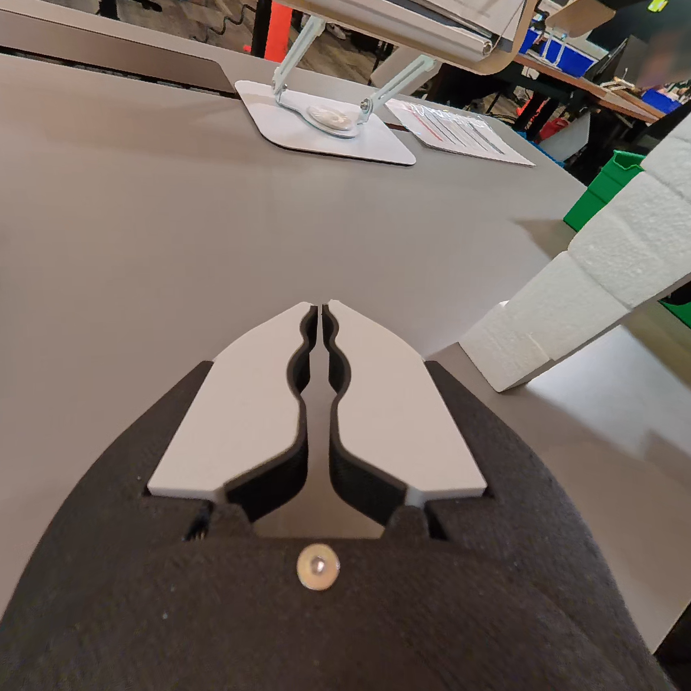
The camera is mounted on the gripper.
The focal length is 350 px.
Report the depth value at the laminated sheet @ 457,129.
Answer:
Approximately 0.662 m.
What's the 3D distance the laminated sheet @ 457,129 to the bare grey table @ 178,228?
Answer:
Approximately 0.629 m.
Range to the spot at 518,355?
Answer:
Approximately 0.245 m.
